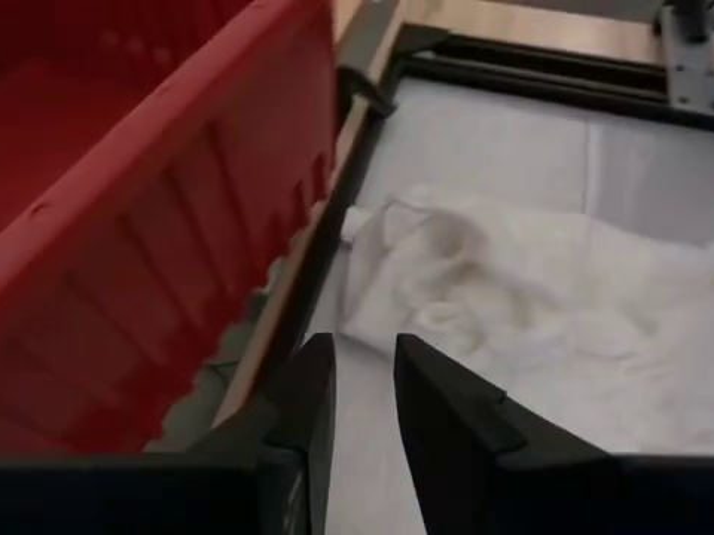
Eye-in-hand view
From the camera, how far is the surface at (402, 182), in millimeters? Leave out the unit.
476
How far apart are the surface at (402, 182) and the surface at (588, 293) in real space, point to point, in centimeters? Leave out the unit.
19.4
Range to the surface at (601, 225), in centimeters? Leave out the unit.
45.5
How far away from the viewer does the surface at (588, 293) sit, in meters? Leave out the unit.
0.416
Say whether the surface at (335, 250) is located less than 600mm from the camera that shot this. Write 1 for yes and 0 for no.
1
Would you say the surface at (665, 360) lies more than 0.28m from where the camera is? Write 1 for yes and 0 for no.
1
